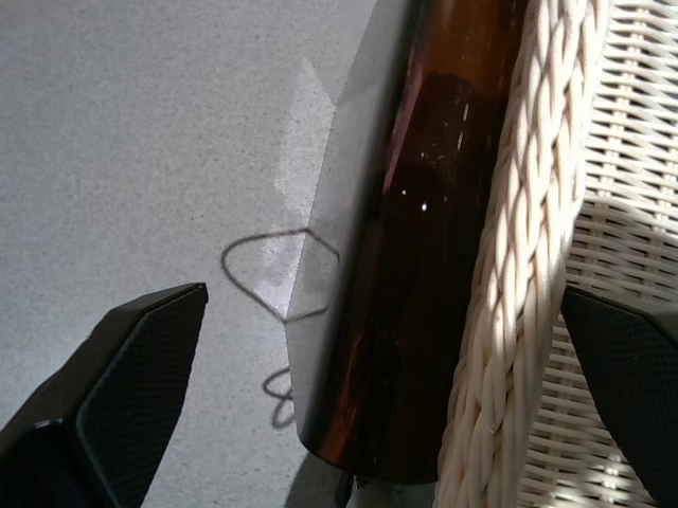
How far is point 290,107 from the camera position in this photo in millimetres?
483

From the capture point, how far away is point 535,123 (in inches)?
3.70

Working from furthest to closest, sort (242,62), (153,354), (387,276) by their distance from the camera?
(242,62) → (387,276) → (153,354)

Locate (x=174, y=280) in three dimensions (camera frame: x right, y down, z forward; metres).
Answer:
(-0.192, 0.027, 0.488)

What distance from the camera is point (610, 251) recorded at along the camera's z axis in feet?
0.482

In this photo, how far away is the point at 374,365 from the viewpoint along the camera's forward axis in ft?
0.447

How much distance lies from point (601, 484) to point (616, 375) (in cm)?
8.8

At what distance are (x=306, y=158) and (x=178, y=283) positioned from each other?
210mm

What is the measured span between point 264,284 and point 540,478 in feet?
1.245

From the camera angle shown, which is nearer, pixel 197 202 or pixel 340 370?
pixel 340 370

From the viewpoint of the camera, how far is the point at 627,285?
0.147m

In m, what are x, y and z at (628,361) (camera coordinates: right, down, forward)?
(0.058, 0.021, 0.081)

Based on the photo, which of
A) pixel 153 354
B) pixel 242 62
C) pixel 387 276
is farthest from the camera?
pixel 242 62

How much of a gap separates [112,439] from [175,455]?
50.6cm

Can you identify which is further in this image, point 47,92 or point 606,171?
point 47,92

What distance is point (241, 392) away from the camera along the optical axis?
49.4 cm

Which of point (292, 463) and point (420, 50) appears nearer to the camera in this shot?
point (420, 50)

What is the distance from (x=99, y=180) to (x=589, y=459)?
54.1cm

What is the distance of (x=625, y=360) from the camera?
3.23 inches

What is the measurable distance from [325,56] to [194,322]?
45.5 centimetres

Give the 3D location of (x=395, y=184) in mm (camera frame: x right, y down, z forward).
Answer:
(20, -25, 142)

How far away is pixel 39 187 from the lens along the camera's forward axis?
500 millimetres

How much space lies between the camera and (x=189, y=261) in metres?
0.487
